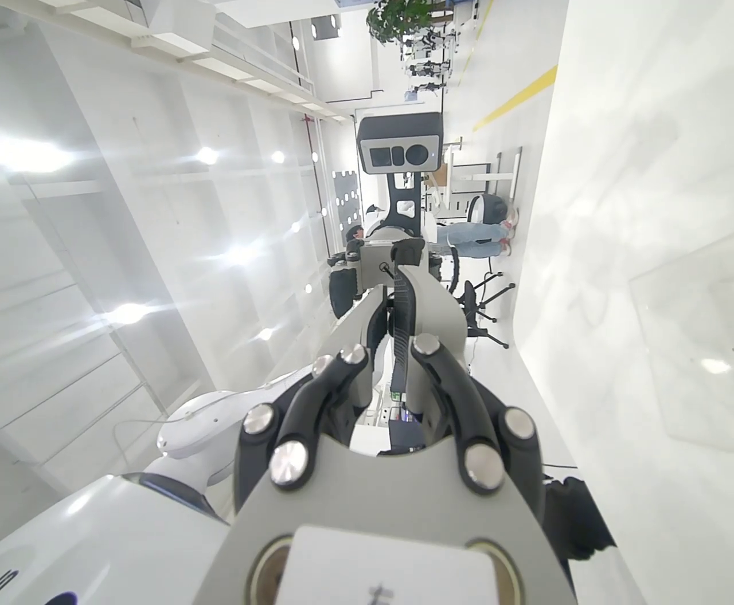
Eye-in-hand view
The estimated depth of the spot at pixel (x=512, y=364) from the camera is 8 ft.
Comparing the spot at pixel (x=481, y=365) with the spot at pixel (x=262, y=524), the object at greater depth is the spot at pixel (x=481, y=365).
Seen from the camera, the spot at pixel (x=152, y=153) lies at a depth of 12 ft.
The camera sees the spot at pixel (x=283, y=294) at a depth of 19 ft.
The depth of the spot at pixel (x=550, y=170) is 1 ft.
The scene depth at the spot at pixel (x=194, y=235) is 14 ft.
